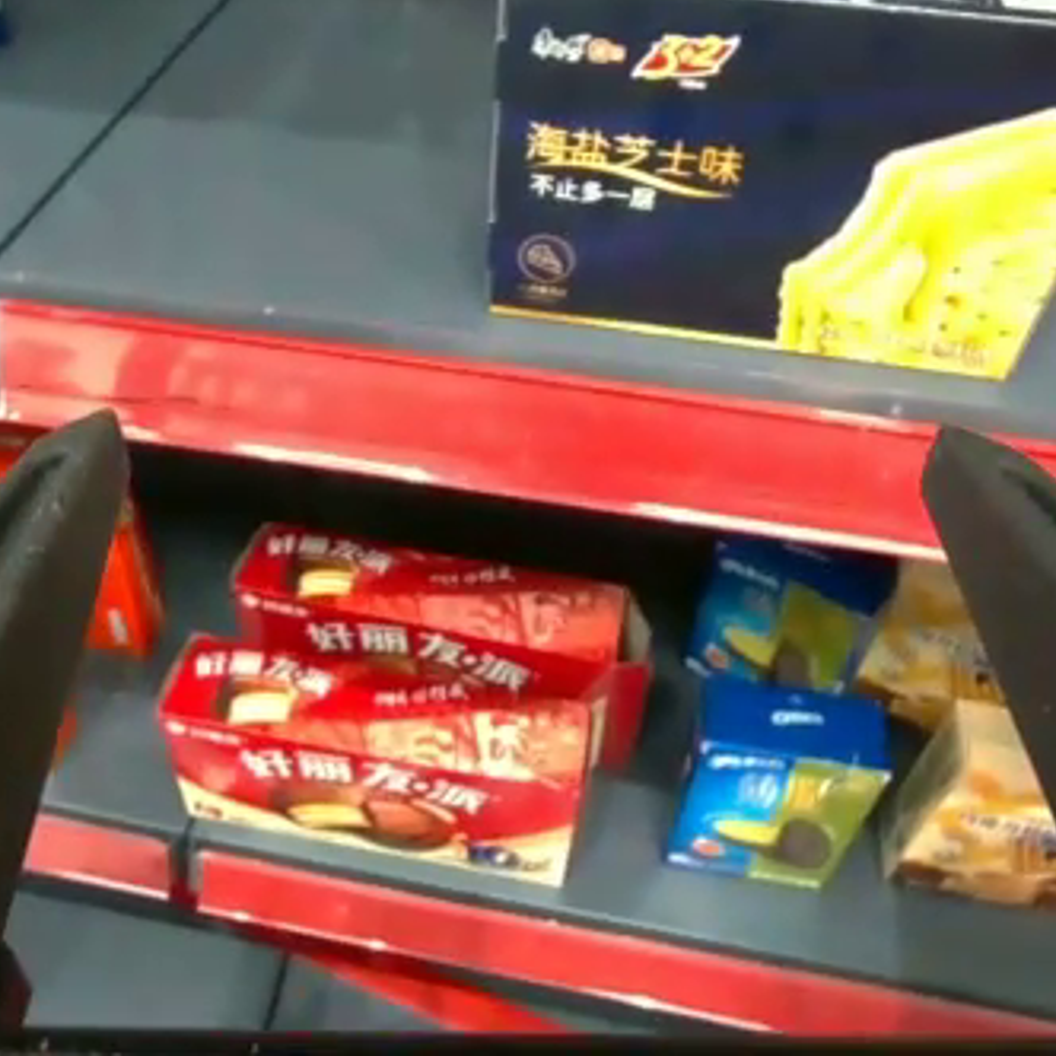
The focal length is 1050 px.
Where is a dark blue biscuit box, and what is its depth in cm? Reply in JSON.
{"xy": [787, 787], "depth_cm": 47.6}
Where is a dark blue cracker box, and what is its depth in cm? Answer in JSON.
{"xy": [815, 135], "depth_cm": 23.7}
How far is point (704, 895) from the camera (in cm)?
53.1
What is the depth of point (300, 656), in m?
0.518
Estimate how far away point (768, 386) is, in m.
0.269
